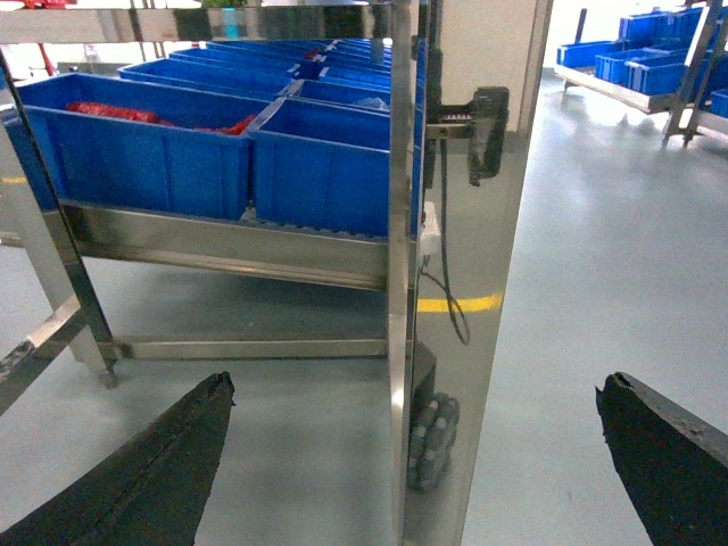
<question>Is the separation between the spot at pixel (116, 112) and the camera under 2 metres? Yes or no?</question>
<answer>yes</answer>
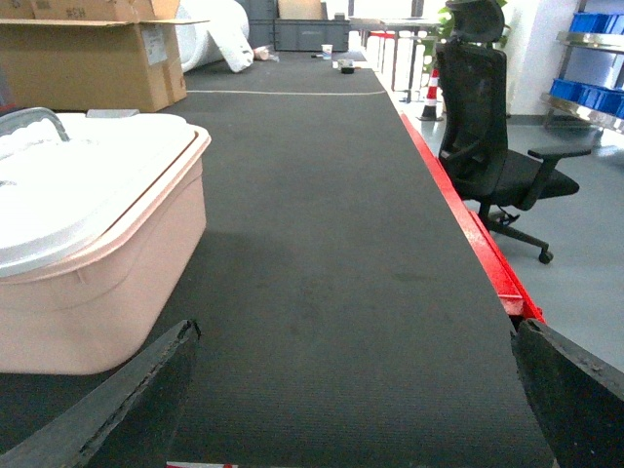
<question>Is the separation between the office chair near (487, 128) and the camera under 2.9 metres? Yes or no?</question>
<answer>yes</answer>
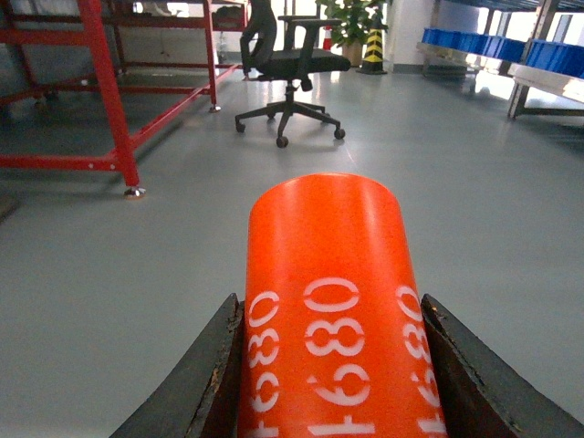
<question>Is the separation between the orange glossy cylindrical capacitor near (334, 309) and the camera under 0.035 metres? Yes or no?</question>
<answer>no</answer>
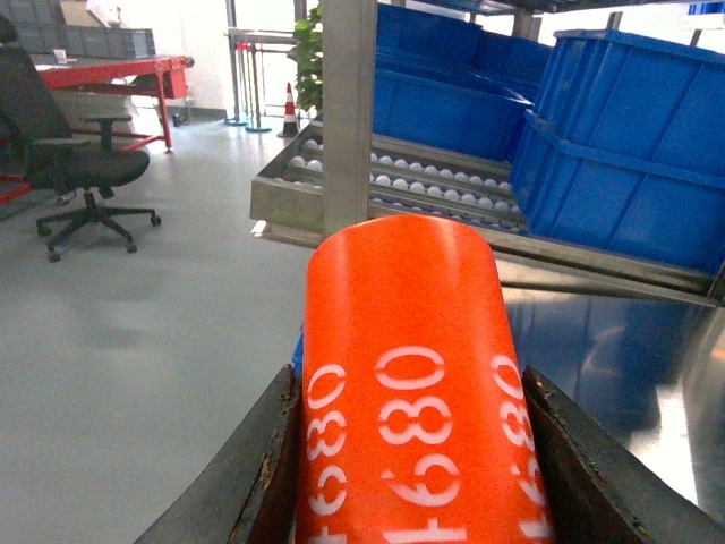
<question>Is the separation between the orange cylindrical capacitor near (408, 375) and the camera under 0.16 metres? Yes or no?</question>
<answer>yes</answer>
